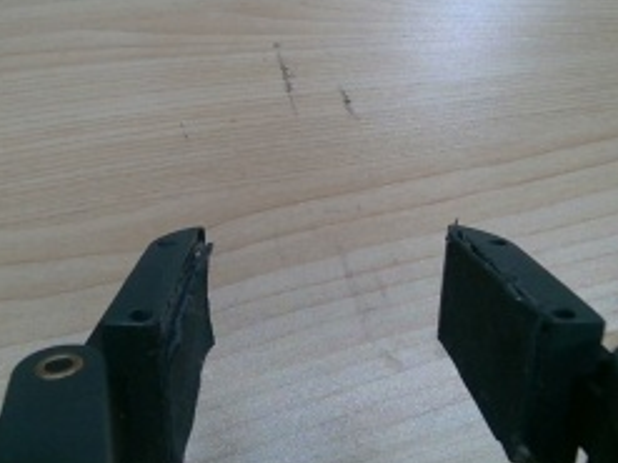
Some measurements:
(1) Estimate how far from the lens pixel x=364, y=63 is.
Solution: 22.4 cm
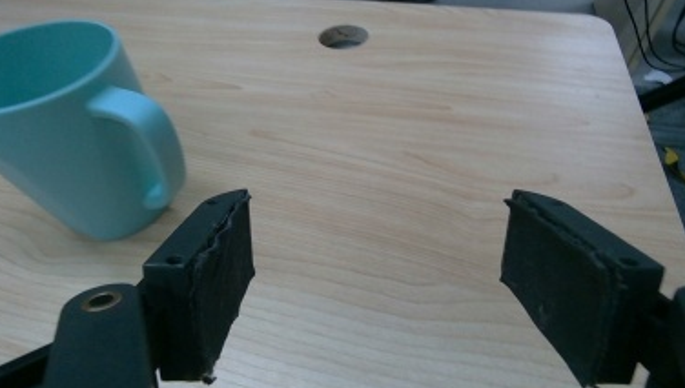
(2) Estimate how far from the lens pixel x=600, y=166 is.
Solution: 25.4 cm
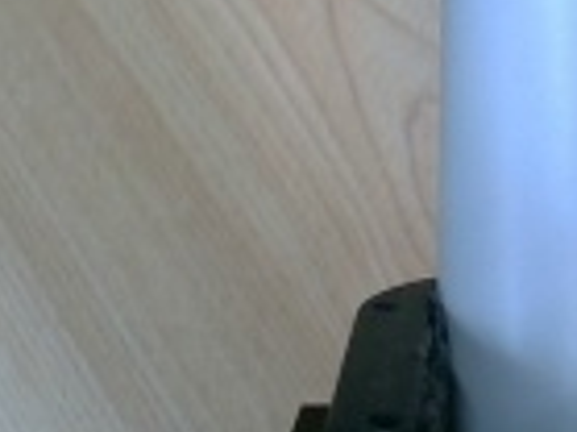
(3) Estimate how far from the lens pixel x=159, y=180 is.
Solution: 17.0 cm
